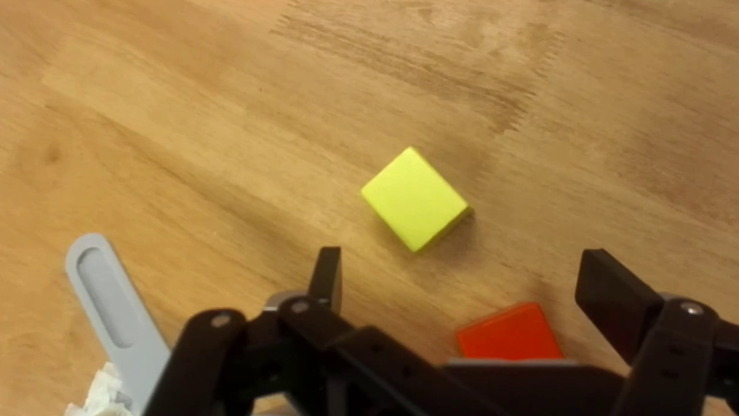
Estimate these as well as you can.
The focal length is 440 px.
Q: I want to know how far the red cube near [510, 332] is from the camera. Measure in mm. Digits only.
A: 168
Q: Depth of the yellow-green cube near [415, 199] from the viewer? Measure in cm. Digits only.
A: 17.3
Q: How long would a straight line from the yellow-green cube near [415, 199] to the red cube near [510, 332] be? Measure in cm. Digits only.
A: 6.3
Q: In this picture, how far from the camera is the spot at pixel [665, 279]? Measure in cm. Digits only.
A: 17.8
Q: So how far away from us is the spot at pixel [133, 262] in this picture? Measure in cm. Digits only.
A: 21.9
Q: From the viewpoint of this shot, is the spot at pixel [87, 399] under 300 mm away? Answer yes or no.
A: Yes
